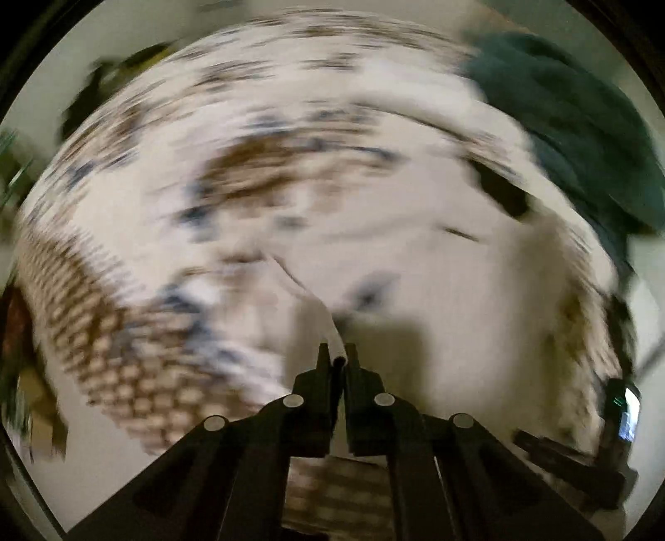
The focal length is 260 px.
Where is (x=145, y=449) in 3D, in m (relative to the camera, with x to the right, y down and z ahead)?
(-0.200, 0.181, 0.177)

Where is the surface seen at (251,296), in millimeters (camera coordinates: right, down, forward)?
(-75, 14, 236)

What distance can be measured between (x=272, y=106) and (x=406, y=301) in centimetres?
36.4

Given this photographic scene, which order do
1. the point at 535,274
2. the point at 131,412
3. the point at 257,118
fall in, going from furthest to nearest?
the point at 257,118 → the point at 535,274 → the point at 131,412

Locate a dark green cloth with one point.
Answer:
(582, 125)

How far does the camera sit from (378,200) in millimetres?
295

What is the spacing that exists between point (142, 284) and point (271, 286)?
15.3 cm

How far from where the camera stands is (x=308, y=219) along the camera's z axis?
0.272 m

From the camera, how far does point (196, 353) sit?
0.213 m

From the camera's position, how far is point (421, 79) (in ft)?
1.045

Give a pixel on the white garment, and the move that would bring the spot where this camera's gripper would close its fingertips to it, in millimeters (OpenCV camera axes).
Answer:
(416, 250), offset (96, -70, 144)

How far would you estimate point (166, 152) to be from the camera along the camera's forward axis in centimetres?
29.4

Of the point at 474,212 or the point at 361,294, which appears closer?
the point at 361,294

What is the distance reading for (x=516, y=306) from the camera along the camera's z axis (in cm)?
25.9

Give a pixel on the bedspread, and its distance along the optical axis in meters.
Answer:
(137, 354), 0.208 meters

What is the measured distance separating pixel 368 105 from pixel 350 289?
341mm

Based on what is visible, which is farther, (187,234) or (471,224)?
(471,224)

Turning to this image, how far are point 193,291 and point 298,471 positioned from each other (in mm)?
203

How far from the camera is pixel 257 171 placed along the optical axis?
11.41 inches

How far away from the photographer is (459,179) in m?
0.335
